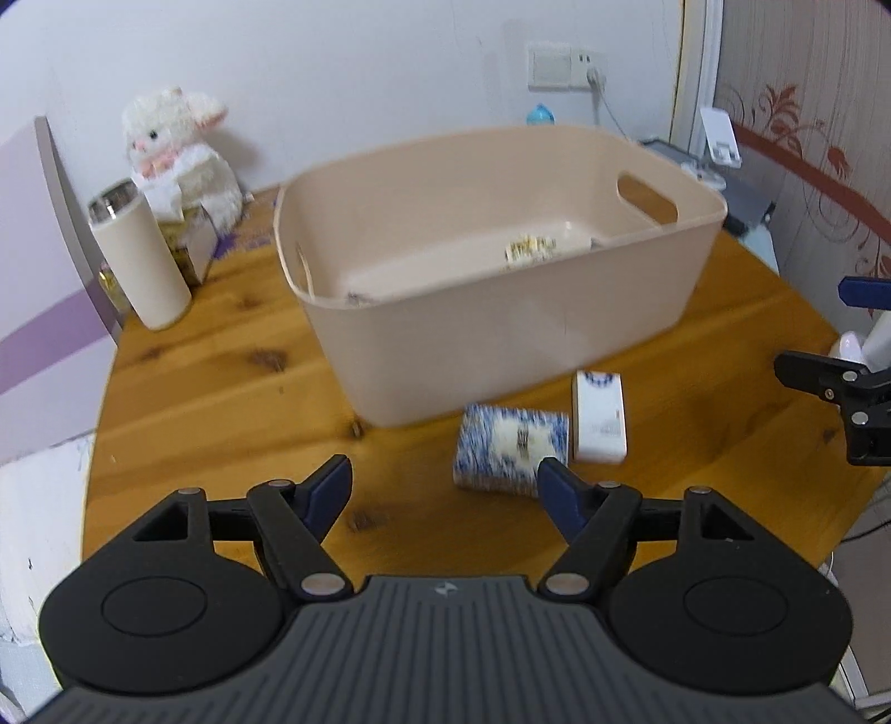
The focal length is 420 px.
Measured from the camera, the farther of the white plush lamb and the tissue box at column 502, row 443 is the white plush lamb.
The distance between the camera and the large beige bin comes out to 36.2 centimetres.
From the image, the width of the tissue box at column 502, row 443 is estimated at 6.3 centimetres.
